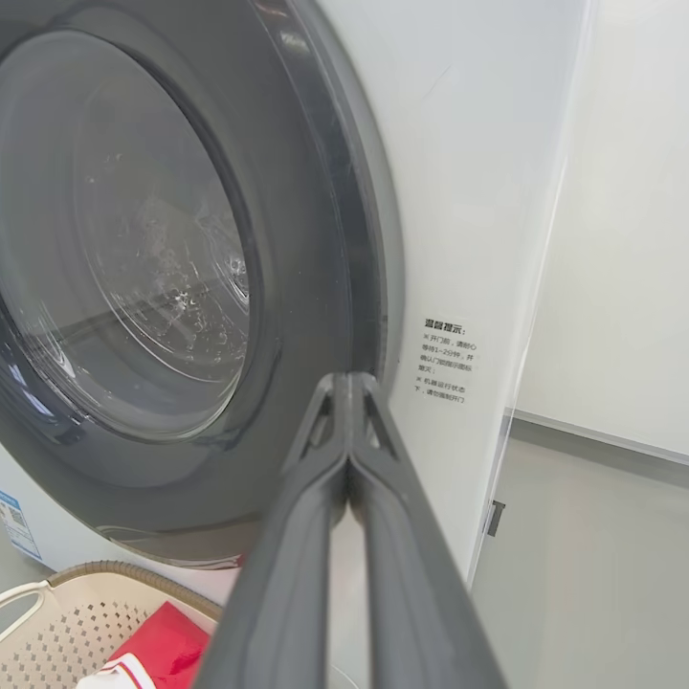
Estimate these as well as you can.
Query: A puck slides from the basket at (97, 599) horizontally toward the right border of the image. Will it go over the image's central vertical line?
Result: yes
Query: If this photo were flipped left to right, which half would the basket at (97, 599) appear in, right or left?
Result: right
